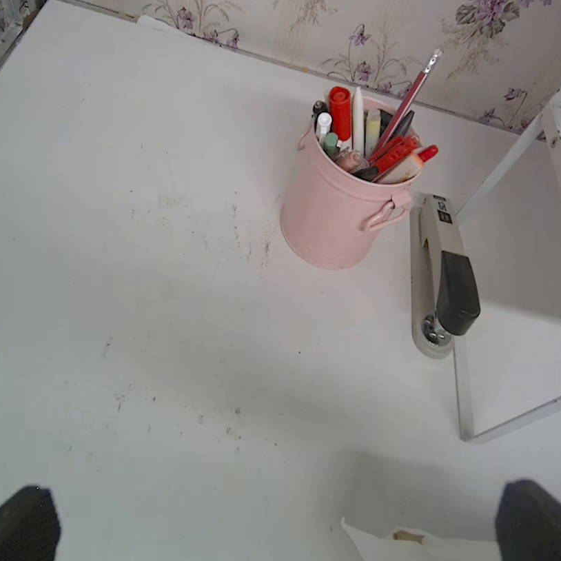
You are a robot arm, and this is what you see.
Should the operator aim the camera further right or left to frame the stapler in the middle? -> right
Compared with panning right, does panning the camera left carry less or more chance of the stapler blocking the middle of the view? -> less
